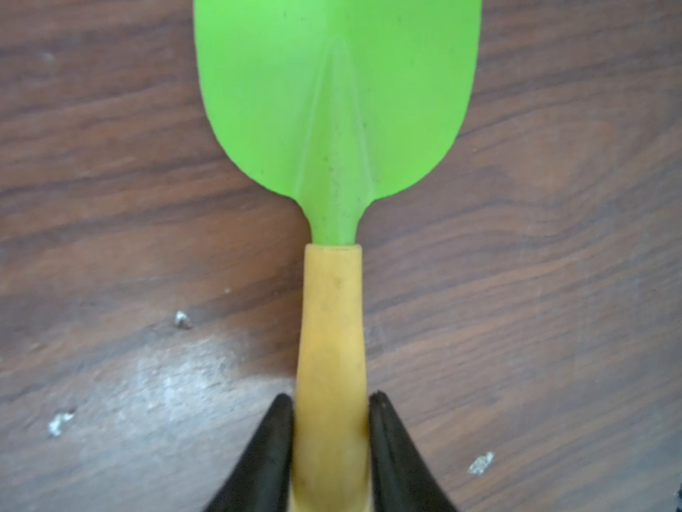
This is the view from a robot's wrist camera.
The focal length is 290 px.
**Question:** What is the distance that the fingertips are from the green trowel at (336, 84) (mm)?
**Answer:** 95

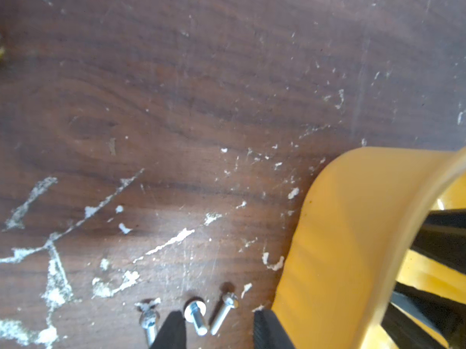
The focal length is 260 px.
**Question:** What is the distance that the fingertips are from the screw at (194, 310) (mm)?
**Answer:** 47

